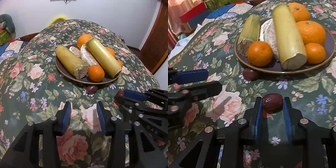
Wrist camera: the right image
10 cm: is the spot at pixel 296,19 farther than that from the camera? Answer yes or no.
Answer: Yes.
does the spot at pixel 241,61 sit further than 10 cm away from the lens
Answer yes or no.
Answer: Yes.
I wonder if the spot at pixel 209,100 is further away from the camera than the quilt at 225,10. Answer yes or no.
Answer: No.
